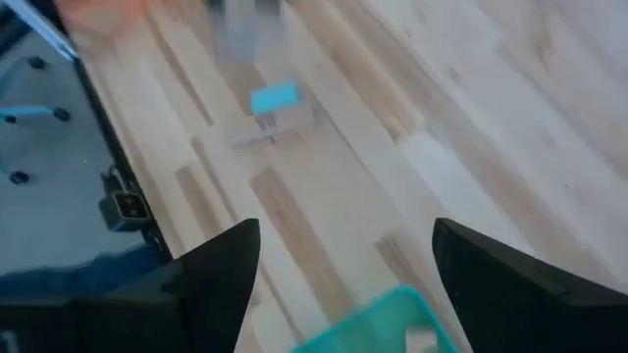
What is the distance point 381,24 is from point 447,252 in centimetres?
38.4

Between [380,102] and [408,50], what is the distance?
0.243 feet

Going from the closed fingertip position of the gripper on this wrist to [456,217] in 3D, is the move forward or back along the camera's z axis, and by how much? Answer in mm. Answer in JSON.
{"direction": "forward", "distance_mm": 235}

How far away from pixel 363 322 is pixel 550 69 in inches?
13.60

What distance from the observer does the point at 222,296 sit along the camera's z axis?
7.6cm

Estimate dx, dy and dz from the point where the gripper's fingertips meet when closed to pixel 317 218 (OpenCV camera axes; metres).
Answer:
(-0.010, 0.029, 0.275)

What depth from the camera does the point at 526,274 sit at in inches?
2.62

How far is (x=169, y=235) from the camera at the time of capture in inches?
17.00

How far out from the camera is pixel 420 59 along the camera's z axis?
0.386 m

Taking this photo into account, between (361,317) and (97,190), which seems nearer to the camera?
(361,317)

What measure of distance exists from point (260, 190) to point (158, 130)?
193mm

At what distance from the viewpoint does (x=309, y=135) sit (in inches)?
15.96

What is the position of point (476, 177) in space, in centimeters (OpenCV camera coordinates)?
(17.4, -0.1, 34.6)

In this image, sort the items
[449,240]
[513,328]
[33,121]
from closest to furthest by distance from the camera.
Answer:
[513,328]
[449,240]
[33,121]

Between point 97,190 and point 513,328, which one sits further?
point 97,190

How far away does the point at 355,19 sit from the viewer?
0.418m

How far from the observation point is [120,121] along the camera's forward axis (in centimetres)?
49.2

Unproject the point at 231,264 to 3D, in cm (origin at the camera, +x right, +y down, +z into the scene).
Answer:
(-2.2, 2.2, 8.0)

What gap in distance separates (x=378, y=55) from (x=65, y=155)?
202.8cm

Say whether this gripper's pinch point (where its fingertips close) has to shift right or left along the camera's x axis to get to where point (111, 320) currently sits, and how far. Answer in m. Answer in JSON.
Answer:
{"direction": "left", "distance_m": 0.037}

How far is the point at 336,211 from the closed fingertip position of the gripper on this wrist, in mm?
271

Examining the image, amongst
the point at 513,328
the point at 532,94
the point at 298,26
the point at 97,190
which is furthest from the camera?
the point at 97,190

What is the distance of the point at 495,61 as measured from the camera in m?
0.362

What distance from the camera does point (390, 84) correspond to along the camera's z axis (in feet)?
1.279

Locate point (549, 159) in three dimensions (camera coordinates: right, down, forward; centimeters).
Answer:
(24.3, -2.0, 33.1)

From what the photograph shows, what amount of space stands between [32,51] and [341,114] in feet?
8.240

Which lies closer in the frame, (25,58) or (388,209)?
(388,209)
